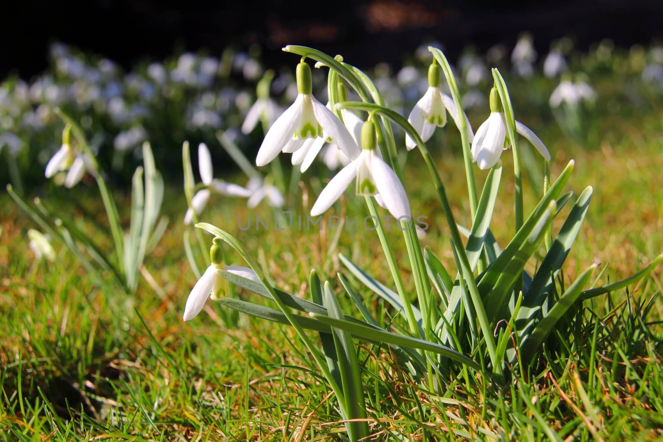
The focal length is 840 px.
At its longest, the white snowdrop petal at 279,134 measures roughly 0.024 m.
The camera is separated from the green flower stem at 450,223 by 0.254 m.
